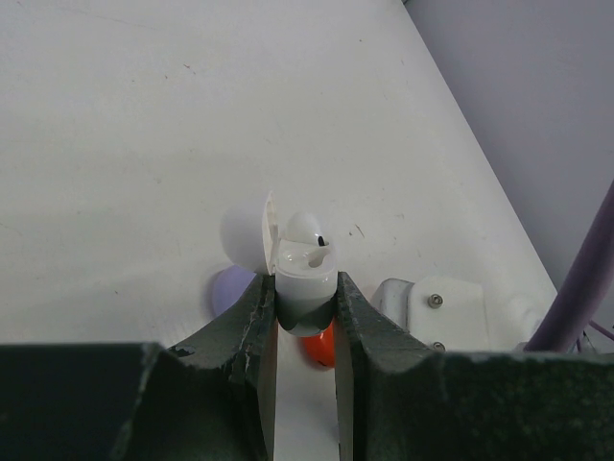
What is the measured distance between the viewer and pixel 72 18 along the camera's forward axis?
26.3 cm

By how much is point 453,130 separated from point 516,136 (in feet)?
0.50

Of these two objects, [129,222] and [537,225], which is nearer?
[129,222]

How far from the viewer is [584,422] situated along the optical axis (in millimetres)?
30

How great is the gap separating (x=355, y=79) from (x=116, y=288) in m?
0.42

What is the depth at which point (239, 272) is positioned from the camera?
247 mm

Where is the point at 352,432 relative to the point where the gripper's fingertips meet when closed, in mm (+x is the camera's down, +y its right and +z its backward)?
(18, 8, 81)

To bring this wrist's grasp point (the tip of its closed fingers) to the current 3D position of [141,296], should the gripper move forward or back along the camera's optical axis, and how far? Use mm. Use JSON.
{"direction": "forward", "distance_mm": 70}

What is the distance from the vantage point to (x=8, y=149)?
20.4 centimetres

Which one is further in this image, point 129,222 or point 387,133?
point 387,133

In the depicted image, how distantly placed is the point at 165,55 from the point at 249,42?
11.2 centimetres

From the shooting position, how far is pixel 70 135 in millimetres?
229

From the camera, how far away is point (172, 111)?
287 mm

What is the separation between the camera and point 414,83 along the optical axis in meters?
0.65

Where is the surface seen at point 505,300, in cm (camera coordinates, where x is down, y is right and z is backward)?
(9.5, 28.5, -53.8)

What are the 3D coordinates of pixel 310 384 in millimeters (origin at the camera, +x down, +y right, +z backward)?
(108, 2, -270)

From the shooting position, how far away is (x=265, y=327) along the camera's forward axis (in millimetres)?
89

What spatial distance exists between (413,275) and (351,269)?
0.328 ft

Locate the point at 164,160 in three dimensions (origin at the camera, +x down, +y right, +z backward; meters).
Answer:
(-0.052, -0.101, -0.266)

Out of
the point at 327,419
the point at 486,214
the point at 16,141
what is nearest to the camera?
the point at 16,141

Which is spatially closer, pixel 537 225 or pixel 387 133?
pixel 387 133

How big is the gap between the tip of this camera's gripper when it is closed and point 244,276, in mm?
107

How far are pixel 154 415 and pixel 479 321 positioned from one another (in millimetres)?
138

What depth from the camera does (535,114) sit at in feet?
2.31

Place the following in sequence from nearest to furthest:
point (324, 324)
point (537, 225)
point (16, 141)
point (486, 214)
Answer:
1. point (324, 324)
2. point (16, 141)
3. point (486, 214)
4. point (537, 225)

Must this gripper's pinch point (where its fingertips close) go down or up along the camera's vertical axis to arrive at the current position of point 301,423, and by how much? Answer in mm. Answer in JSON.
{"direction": "down", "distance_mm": 109}
